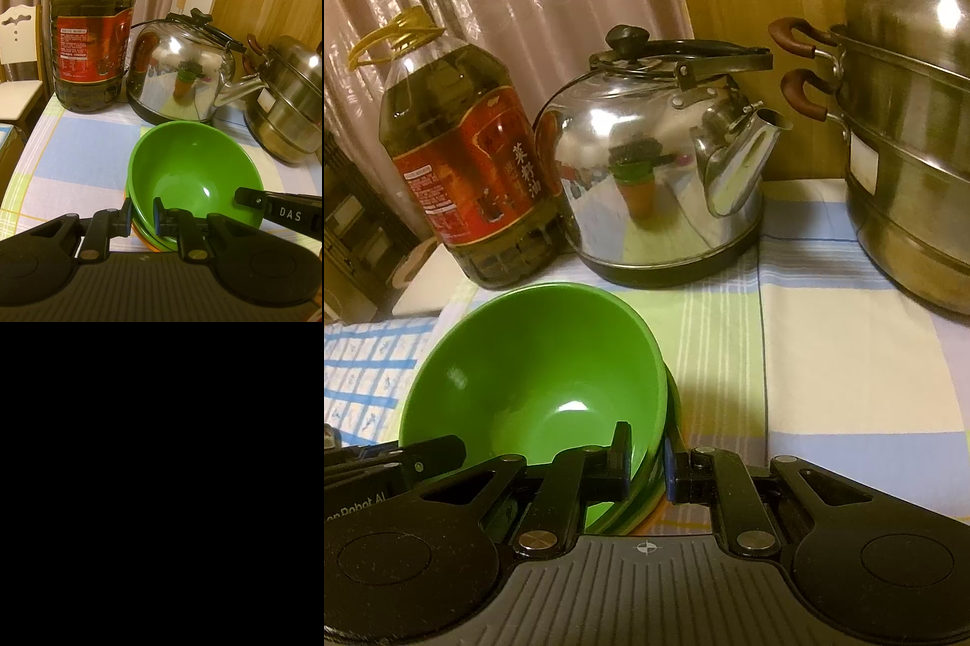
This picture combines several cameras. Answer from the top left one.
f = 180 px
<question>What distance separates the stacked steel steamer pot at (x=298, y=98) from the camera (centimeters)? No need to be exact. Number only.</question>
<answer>30</answer>
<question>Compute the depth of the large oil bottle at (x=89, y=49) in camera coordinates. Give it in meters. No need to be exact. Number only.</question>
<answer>0.25</answer>
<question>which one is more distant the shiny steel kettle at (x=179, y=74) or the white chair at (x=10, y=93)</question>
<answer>white chair</answer>
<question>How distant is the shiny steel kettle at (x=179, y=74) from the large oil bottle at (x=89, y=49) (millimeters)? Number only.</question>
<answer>168</answer>
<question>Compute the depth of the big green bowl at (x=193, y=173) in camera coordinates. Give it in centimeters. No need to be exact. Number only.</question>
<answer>23</answer>
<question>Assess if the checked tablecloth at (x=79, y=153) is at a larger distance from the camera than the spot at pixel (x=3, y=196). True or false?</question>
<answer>false</answer>
